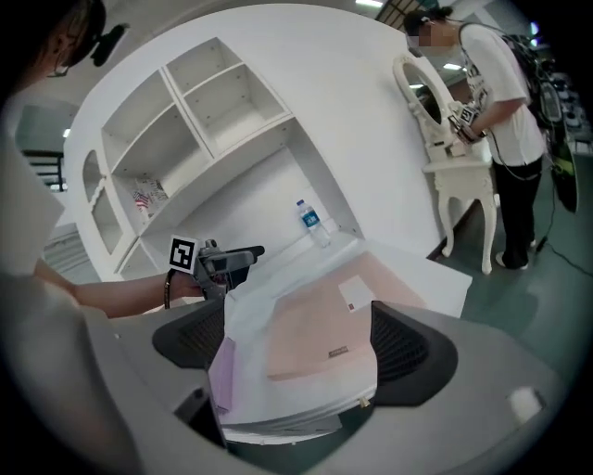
Prompt: Where along the depth axis is the pink folder at pixel (325, 320), counting from the camera (inches)?
Response: 10.7

Prompt: Ranking pixel (384, 155) and pixel (289, 325) by distance from the camera, which comes out farther?
Response: pixel (384, 155)

Prompt: Estimate the true distance between pixel (384, 155) and pixel (371, 163). (Unit: inches)
Response: 4.6

Prompt: For this image, determine the depth of pixel (411, 154). (Unit: inches)
Response: 26.9

